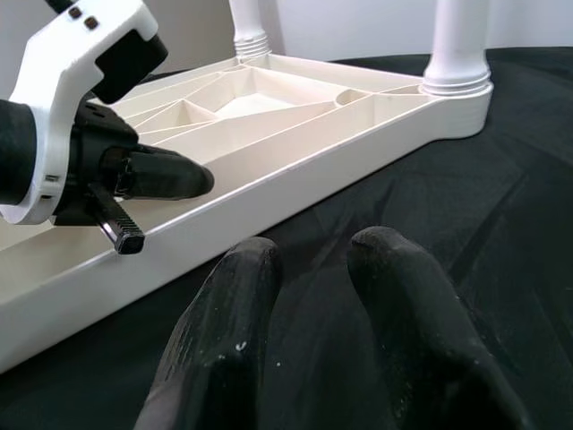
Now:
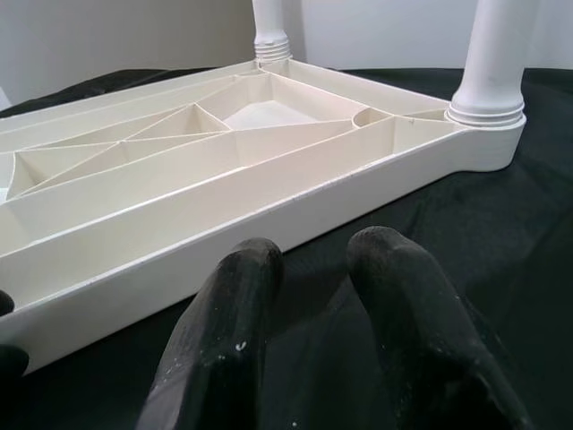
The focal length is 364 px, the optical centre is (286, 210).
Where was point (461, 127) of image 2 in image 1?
[434, 98]
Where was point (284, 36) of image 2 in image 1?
[262, 32]
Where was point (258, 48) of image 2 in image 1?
[238, 45]
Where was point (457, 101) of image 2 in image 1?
[429, 75]
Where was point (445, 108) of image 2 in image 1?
[419, 84]
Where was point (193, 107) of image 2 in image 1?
[182, 102]
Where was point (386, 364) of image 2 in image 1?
on the gripper
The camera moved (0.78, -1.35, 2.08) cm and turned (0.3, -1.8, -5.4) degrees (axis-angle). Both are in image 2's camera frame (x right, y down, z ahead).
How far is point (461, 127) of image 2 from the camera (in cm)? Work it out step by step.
Match in image 1: (434, 98)
Lens distortion: small
Corrected for the turn = (434, 98) rotated by (-0.3, 1.8, 5.4) degrees = (457, 114)
Parallax in y = 114 - 127 = -13 px
Pixels from centre = 114 - 210 = -96 px
Depth = (focal length * move down - pixels from centre * move ahead) / parallax = (364 * (-1.35) - (-96) * 2.08) / (-13) = (-491.4 - (-199.68)) / (-13) = -291.72 / (-13) = 22.4 cm
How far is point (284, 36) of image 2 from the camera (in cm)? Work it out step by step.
Match in image 1: (262, 32)
Lens distortion: small
Corrected for the turn = (262, 32) rotated by (-0.3, 1.8, 5.4) degrees = (290, 34)
Parallax in x = 290 - 284 = 6 px, too small to triangulate
Depth ≈ 44.4 cm
